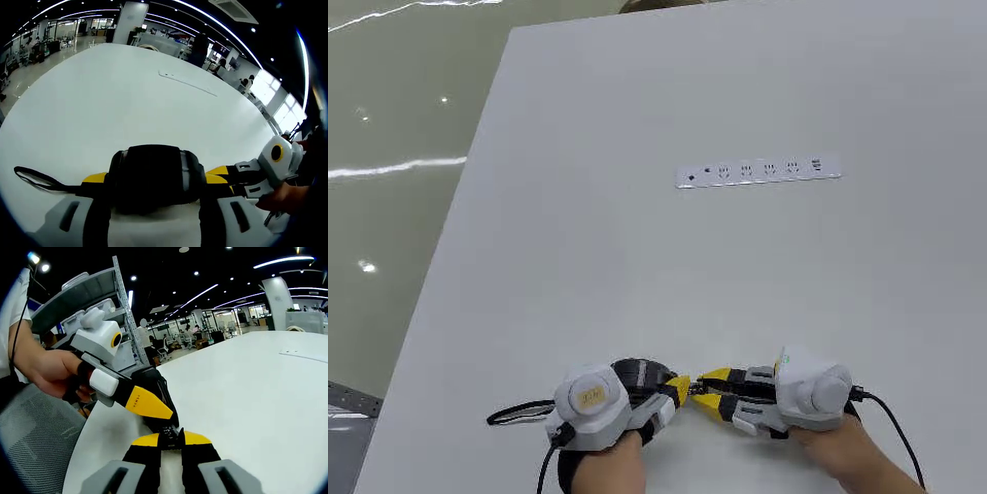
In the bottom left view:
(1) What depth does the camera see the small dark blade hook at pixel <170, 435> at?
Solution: Roughly 11.4 cm.
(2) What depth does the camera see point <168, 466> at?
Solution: Roughly 9.4 cm.
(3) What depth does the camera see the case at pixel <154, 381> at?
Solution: Roughly 15.2 cm.
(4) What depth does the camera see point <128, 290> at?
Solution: Roughly 270.2 cm.
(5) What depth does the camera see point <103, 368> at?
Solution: Roughly 12.7 cm.
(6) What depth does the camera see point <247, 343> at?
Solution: Roughly 45.9 cm.
